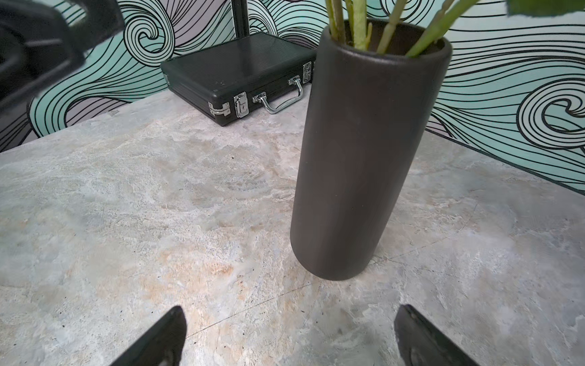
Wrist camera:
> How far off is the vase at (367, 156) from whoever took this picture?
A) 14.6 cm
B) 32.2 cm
A) 14.6 cm
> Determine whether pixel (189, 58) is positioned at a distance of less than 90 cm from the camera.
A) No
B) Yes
B) Yes
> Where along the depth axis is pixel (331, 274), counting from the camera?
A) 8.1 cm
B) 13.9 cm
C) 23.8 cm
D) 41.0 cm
C) 23.8 cm
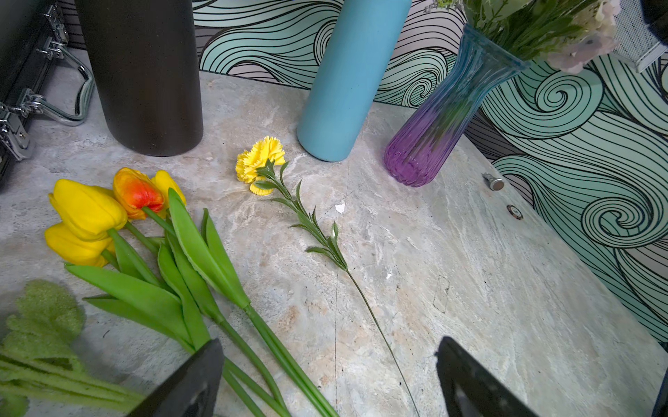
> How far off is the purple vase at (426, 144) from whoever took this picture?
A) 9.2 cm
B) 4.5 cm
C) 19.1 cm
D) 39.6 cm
D) 39.6 cm
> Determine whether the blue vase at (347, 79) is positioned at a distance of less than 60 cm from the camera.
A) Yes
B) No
A) Yes
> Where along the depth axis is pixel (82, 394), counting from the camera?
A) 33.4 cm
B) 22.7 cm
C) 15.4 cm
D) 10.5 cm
C) 15.4 cm
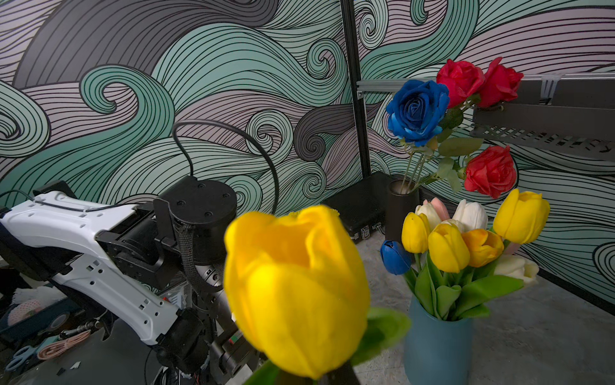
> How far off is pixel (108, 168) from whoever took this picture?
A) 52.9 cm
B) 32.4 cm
A) 52.9 cm
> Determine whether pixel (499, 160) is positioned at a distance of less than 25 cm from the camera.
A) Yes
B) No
B) No
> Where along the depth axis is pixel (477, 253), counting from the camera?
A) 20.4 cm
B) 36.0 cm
A) 20.4 cm
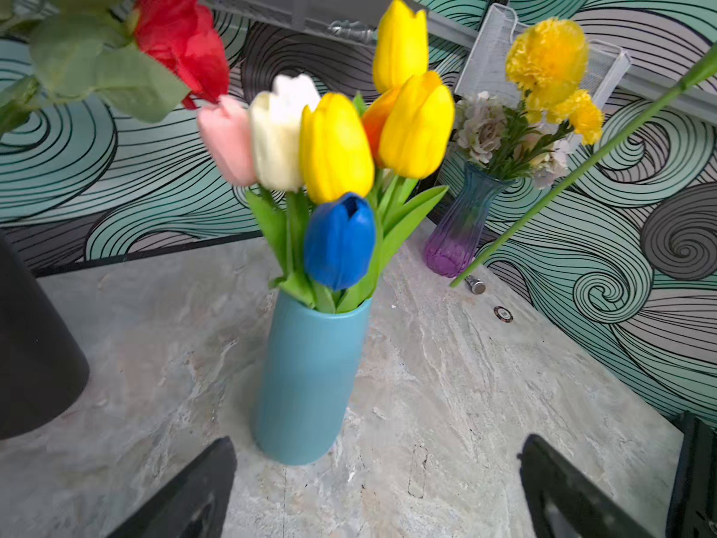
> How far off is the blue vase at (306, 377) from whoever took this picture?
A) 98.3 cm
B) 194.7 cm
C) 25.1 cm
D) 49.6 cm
C) 25.1 cm
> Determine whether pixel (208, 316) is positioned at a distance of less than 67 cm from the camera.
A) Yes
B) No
A) Yes
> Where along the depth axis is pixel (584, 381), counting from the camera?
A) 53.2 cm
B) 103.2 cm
A) 53.2 cm
